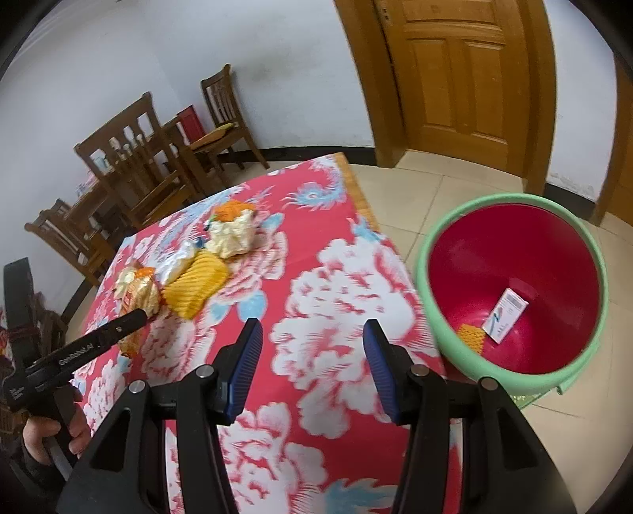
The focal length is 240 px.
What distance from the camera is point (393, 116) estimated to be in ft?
3.832

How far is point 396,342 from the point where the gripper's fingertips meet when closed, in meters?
0.074

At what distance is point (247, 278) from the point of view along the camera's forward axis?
0.853ft

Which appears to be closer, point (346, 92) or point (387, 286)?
point (387, 286)

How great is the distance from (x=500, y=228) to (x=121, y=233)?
5.451 feet

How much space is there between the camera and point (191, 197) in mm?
1134

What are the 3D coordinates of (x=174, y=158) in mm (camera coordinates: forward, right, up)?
(975, -686, 510)

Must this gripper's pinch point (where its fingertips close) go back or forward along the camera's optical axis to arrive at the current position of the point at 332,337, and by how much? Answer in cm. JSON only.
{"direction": "forward", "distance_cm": 5.8}

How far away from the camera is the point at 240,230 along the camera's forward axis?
0.258 m

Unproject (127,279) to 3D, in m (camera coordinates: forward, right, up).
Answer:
(0.242, -0.237, -0.022)

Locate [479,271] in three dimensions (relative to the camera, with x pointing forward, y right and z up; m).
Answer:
(0.326, 0.264, -0.015)

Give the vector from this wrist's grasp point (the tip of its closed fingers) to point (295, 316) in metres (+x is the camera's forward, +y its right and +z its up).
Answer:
(0.081, -0.018, -0.012)

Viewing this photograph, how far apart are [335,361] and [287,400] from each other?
48 mm

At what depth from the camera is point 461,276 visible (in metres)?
0.330

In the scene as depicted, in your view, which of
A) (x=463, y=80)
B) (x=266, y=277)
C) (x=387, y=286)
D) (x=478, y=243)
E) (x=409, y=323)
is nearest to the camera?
(x=409, y=323)

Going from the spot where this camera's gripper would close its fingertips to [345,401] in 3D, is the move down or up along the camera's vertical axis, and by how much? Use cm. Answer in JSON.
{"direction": "down", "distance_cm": 6.1}

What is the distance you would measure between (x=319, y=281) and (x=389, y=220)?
92.1 cm

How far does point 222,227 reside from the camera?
0.270 m

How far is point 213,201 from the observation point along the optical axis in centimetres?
43.0

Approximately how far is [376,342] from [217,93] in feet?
6.745

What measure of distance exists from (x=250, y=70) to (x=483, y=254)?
176.9 centimetres

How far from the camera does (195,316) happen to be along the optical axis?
9.67 inches

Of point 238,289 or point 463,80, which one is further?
point 463,80

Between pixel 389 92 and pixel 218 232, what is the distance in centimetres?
133.4

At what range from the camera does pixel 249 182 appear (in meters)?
0.431

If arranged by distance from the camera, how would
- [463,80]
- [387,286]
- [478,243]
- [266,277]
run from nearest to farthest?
[387,286] → [266,277] → [478,243] → [463,80]

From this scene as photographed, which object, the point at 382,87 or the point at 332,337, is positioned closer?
the point at 332,337
